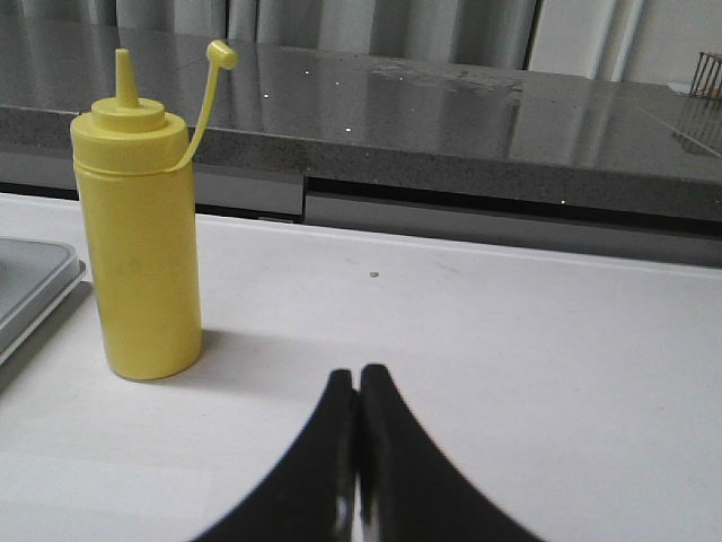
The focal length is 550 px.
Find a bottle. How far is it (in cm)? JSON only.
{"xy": [137, 243], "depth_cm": 32.3}
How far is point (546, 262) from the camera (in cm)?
56.5
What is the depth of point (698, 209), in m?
0.549
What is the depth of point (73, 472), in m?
0.297
